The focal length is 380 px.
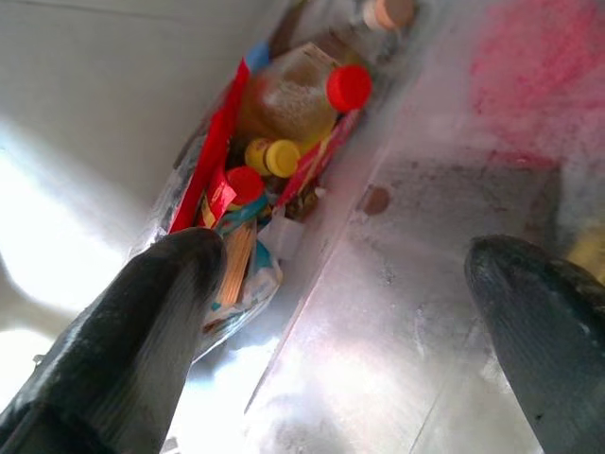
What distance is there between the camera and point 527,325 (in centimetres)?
7.6

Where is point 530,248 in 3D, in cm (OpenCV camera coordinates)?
(5.0, 0.6, 8.3)

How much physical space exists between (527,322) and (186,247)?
7.2 cm

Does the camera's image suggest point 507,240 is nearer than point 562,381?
No

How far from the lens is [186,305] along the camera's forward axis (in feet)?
0.247

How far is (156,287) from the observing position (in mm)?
66

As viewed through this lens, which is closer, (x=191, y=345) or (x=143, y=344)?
(x=143, y=344)

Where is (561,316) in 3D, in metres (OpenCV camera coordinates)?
(0.044, 0.016, 0.065)

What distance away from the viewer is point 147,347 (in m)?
0.061

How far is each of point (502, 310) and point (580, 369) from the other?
2.0 cm

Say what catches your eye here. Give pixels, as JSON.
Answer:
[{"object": "red cap", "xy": [348, 88]}]

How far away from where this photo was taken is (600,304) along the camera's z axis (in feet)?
0.210

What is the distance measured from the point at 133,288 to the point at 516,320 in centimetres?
7.5

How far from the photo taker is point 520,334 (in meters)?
0.078

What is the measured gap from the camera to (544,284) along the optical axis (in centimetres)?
6.9

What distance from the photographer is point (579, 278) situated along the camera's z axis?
2.70 inches
